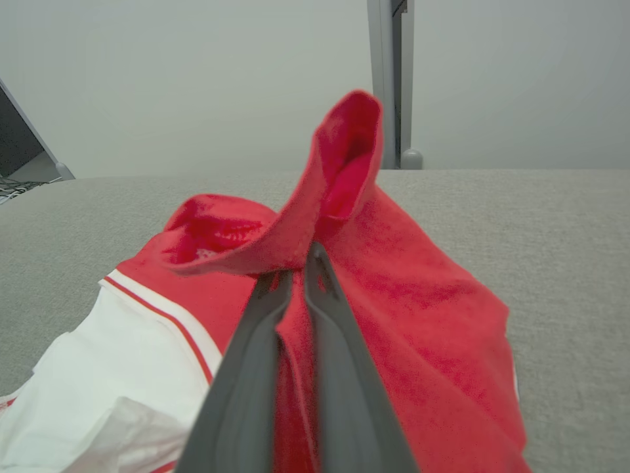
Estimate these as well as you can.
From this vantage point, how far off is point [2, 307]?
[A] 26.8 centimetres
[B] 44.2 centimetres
A
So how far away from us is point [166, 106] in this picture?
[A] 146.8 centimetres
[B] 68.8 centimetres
B
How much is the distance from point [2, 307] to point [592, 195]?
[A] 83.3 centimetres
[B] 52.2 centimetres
B
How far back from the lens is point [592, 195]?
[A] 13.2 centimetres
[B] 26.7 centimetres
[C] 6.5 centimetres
B
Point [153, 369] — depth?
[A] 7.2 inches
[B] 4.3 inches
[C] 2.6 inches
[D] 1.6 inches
A
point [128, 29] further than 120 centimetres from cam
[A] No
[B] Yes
A
